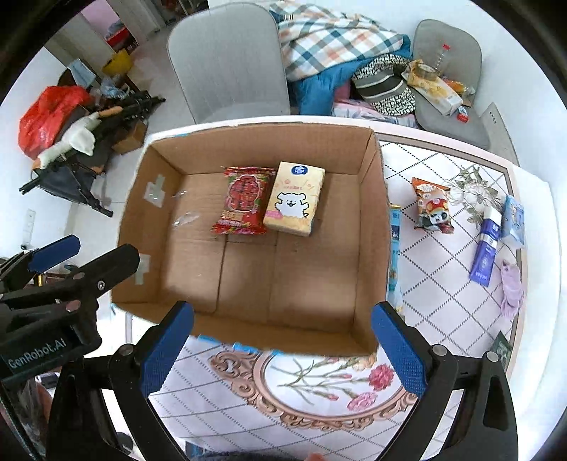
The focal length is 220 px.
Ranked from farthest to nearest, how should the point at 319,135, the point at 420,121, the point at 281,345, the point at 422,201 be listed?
the point at 420,121, the point at 422,201, the point at 319,135, the point at 281,345

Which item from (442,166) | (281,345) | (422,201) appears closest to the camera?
(281,345)

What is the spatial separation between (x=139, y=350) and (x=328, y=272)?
26.2 centimetres

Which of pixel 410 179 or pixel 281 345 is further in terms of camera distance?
pixel 410 179

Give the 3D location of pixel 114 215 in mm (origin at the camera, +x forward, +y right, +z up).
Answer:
(1262, -1235, 185)

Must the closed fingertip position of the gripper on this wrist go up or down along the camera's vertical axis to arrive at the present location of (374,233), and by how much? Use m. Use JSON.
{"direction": "up", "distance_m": 0.044}

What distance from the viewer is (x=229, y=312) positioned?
0.30 meters

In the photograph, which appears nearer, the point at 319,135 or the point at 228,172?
the point at 319,135

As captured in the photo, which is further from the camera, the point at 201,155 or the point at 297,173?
the point at 201,155

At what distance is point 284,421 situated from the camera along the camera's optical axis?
0.877 ft

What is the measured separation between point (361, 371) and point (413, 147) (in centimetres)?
38.8

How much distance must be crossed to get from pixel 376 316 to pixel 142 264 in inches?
12.89

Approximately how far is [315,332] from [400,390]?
0.621 feet

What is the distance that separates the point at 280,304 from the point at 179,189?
0.27m

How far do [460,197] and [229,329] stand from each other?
0.43m

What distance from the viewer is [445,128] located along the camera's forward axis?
1.996ft

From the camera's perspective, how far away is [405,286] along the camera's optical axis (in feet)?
0.93

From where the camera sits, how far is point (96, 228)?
1276mm

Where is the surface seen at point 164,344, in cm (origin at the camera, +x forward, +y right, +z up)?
(7.7, -5.0, -4.5)

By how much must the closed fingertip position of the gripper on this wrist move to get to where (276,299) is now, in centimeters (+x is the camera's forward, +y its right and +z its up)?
(17.1, -0.8, -4.6)

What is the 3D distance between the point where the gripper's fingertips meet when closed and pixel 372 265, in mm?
140

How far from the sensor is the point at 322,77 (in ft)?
2.02

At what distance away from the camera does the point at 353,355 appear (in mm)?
177

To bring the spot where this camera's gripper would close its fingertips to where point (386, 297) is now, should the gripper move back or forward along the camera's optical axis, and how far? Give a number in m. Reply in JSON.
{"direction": "forward", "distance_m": 0.049}

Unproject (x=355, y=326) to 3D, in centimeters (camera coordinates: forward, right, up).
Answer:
(25.7, 9.7, -11.2)

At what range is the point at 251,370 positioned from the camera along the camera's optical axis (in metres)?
0.29

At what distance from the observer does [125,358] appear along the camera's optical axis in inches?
2.35
